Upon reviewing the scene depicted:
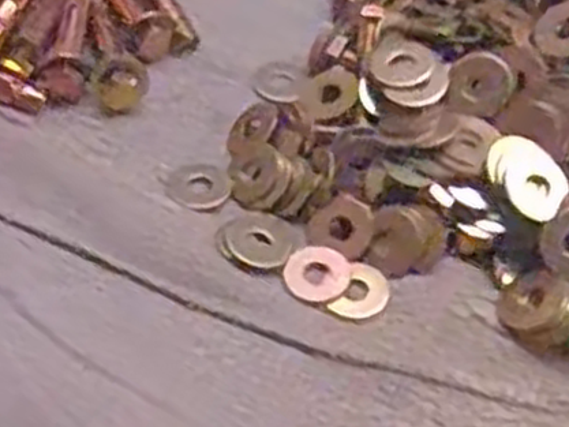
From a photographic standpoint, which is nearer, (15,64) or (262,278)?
(262,278)

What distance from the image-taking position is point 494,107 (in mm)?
313

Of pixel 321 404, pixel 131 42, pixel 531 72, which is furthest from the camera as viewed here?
pixel 131 42

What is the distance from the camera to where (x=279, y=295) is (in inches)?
11.80

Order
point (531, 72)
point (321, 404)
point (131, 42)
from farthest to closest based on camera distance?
1. point (131, 42)
2. point (531, 72)
3. point (321, 404)

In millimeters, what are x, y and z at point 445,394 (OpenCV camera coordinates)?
(46, 52, 283)

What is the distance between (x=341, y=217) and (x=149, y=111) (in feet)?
0.273

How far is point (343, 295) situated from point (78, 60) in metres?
0.132

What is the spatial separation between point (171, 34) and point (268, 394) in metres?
0.147

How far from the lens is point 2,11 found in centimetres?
33.1

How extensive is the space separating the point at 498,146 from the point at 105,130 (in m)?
0.133

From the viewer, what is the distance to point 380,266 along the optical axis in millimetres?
306

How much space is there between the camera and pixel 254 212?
318mm

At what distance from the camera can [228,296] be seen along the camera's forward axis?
0.975ft

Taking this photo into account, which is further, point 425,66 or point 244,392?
point 425,66

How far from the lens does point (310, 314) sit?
297 mm

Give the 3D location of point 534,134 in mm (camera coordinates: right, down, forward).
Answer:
(78, -25, 308)

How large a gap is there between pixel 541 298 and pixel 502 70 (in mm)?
74

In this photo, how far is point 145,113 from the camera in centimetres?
34.3

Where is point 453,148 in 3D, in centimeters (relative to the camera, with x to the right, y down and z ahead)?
(5.3, -2.1, 30.8)

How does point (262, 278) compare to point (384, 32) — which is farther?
point (384, 32)

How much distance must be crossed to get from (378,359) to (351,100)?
0.294ft

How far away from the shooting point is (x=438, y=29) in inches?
13.04
